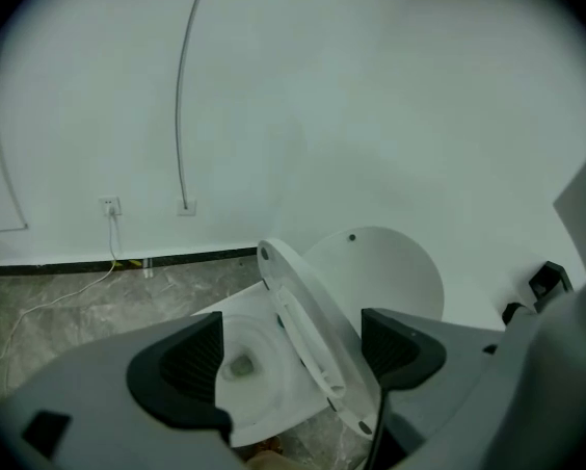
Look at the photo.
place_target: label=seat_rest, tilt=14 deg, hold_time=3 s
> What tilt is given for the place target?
The tilt given is 14 degrees.
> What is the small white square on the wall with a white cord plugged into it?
A power outlet
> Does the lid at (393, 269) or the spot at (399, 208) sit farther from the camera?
the spot at (399, 208)
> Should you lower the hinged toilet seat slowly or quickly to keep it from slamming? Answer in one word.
Slowly
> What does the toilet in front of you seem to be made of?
It seems to be made of glossy white ceramic.
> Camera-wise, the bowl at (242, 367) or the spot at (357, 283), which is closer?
the spot at (357, 283)
